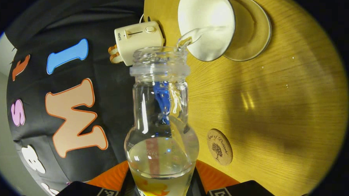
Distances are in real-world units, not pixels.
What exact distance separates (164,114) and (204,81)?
172 mm

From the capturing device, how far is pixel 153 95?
75mm

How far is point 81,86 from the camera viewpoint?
444 millimetres

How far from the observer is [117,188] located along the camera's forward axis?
0.06 meters

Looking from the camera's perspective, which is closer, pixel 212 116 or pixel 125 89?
pixel 212 116

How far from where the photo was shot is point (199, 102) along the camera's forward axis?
27.4cm

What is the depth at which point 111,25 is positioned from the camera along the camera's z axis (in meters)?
0.46

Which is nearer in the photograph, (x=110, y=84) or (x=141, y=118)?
(x=141, y=118)

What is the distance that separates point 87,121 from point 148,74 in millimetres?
516

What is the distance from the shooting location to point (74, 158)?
36.3 centimetres

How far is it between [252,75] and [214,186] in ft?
0.43

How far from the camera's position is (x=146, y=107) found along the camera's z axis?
0.251 ft

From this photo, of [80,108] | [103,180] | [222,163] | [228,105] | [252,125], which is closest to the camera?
[103,180]

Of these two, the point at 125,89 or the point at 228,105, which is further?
the point at 125,89

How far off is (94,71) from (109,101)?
0.18 m

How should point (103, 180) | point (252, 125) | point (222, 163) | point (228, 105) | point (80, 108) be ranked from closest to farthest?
point (103, 180)
point (252, 125)
point (228, 105)
point (222, 163)
point (80, 108)

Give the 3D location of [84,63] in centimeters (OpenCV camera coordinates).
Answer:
(-41.6, -19.9, 46.0)

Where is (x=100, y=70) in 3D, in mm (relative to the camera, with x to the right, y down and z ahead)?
(-328, -149, 484)

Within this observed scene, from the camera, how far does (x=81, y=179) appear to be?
344mm

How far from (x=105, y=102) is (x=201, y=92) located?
414mm

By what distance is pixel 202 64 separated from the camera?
0.22 metres

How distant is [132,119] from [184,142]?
47.0 centimetres

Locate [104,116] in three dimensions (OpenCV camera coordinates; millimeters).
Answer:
(-299, 86, 463)
